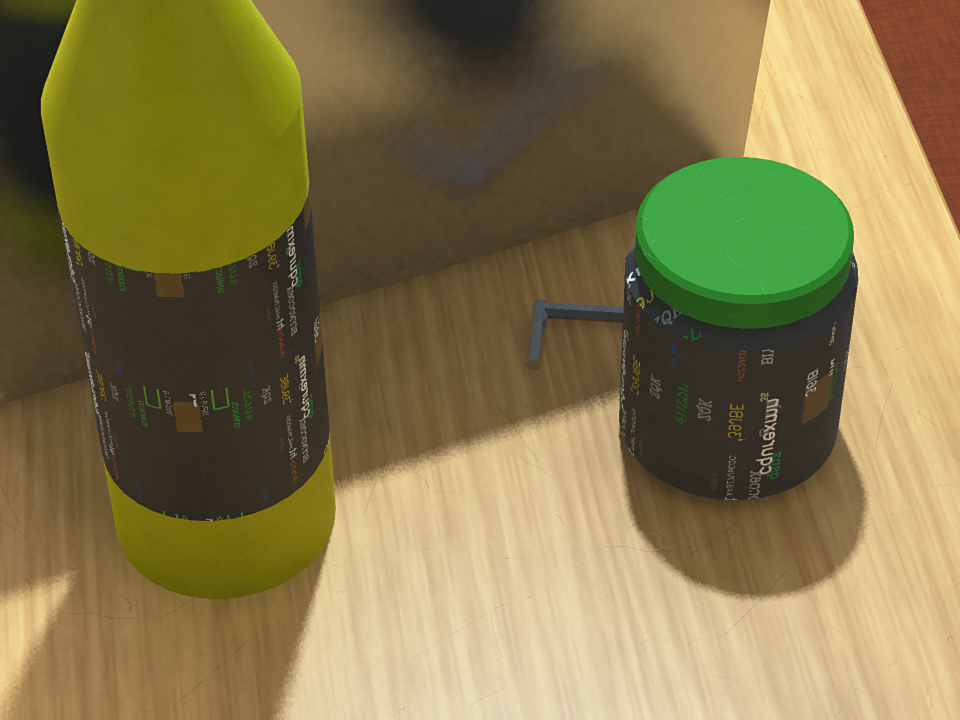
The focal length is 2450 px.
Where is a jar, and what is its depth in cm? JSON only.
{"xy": [736, 327], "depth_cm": 78.8}
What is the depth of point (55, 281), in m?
0.847
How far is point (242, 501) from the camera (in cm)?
79.0
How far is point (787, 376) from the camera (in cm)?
80.3
